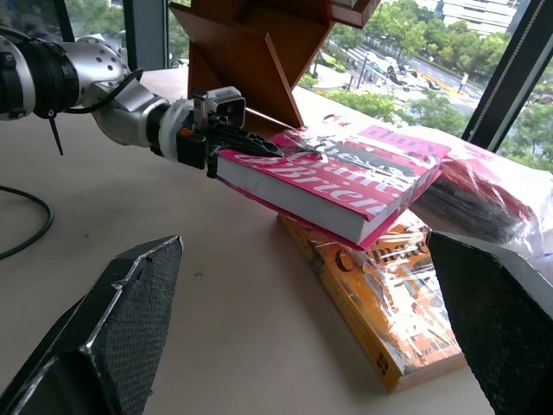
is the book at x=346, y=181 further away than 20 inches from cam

No.

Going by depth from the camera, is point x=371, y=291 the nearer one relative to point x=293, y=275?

Yes.

